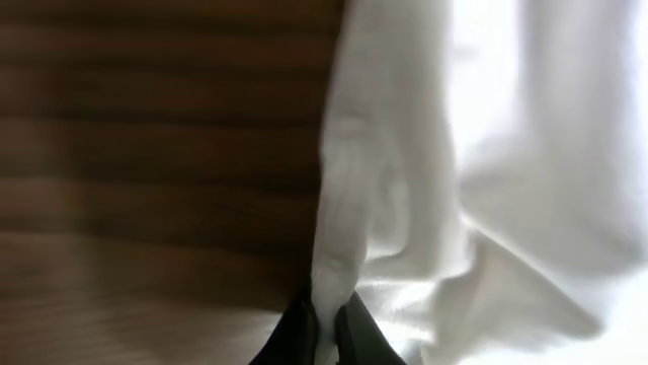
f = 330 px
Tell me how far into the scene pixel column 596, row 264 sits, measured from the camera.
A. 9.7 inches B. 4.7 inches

B

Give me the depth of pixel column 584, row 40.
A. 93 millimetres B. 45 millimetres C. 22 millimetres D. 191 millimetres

A

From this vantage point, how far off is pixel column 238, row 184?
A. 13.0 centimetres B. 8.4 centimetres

B

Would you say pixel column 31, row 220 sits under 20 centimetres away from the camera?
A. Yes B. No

A

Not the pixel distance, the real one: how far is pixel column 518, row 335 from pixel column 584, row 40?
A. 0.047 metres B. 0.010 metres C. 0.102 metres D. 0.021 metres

C

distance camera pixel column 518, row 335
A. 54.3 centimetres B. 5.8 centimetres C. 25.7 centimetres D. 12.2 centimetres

D

